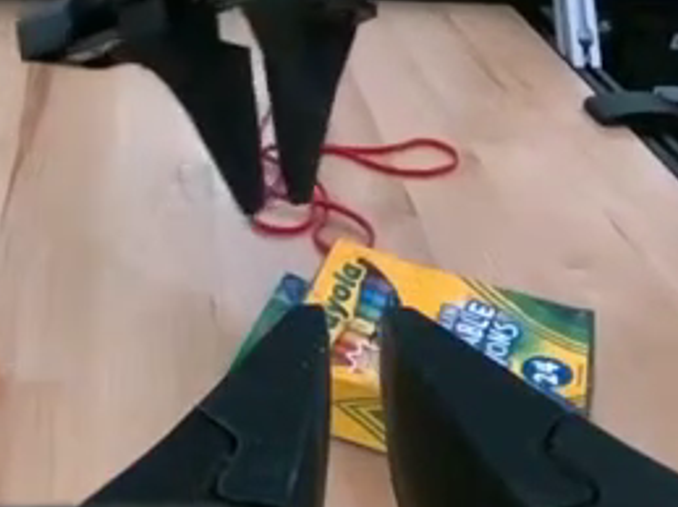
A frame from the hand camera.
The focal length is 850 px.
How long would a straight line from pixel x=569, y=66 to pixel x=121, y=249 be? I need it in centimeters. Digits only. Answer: 34.0
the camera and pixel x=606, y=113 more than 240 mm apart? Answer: yes
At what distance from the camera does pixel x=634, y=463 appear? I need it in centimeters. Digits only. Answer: 6.7
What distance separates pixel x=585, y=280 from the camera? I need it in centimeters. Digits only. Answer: 36.7
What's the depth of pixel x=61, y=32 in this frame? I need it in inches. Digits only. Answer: 12.2
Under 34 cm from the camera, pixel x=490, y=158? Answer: no
